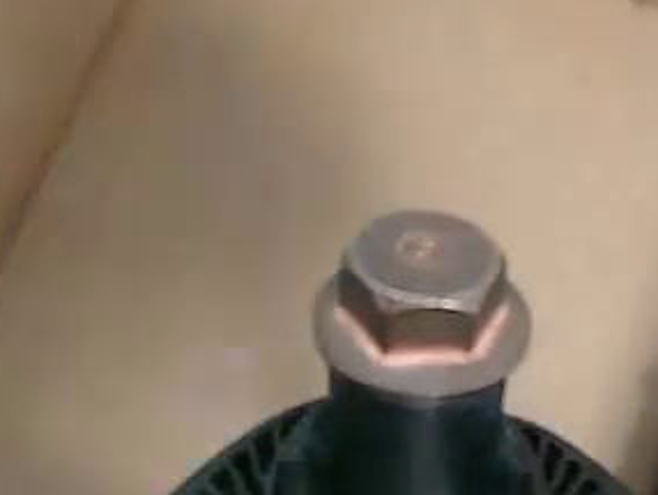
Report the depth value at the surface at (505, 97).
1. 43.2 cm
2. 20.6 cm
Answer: 2.
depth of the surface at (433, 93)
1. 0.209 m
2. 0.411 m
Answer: 1.
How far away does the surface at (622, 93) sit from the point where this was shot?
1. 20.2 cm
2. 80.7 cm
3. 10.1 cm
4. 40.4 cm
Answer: 1.
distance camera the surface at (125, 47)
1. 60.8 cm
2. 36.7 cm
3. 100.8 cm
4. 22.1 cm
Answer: 4.
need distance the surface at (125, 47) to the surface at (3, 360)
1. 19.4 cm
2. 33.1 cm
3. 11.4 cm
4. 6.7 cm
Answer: 4.
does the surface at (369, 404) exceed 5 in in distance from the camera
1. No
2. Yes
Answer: 1.
